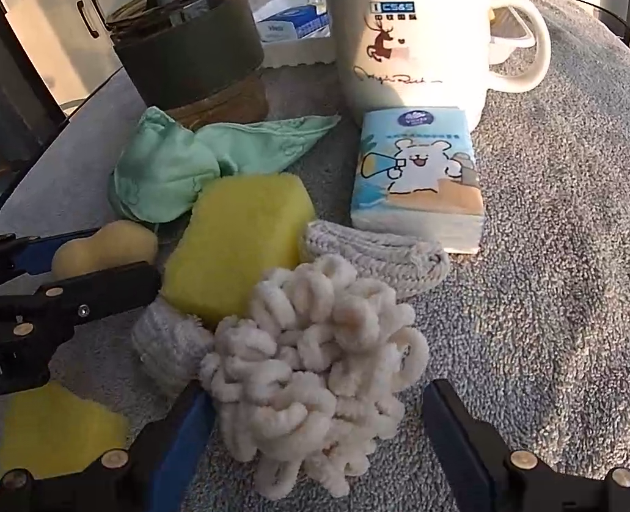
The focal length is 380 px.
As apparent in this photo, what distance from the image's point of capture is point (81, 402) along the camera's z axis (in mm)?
118

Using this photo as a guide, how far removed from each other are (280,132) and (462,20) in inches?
4.28

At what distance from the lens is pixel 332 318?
10.8cm

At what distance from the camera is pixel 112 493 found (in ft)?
0.188

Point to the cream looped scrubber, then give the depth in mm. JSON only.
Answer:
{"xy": [315, 365], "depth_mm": 104}

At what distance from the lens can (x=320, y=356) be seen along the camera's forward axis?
0.346 ft

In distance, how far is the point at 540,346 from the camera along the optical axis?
0.117 metres

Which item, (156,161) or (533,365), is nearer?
(533,365)

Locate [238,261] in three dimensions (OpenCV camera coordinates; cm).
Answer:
(-2.8, 0.2, 13.5)

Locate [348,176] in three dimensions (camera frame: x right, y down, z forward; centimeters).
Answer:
(1.7, -4.1, 19.1)

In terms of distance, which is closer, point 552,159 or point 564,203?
point 564,203

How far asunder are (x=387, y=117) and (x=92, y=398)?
0.195 metres

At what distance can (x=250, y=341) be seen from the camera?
0.106 meters

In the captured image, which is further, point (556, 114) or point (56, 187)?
point (56, 187)

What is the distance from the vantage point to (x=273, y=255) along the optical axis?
5.24 inches

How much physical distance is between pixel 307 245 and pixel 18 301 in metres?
0.107

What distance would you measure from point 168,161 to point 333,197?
0.080 m

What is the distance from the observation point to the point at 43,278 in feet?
0.658
